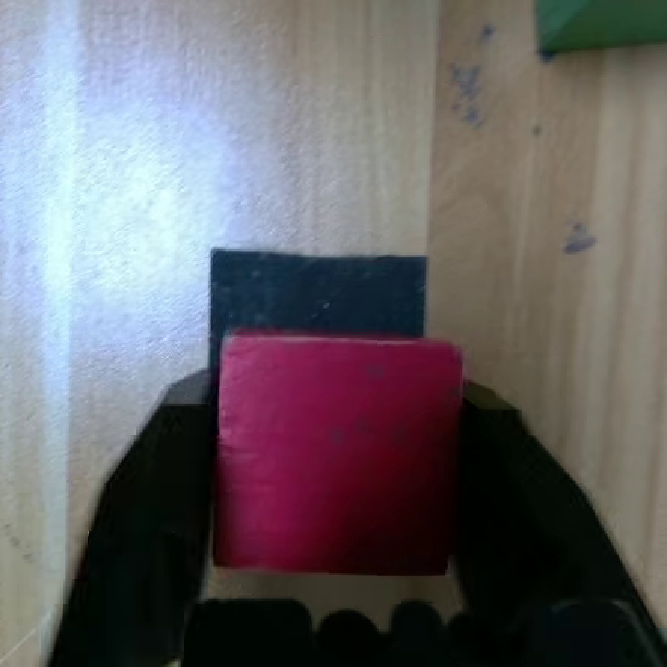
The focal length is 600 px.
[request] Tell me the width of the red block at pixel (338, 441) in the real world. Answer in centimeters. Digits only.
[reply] 3.9
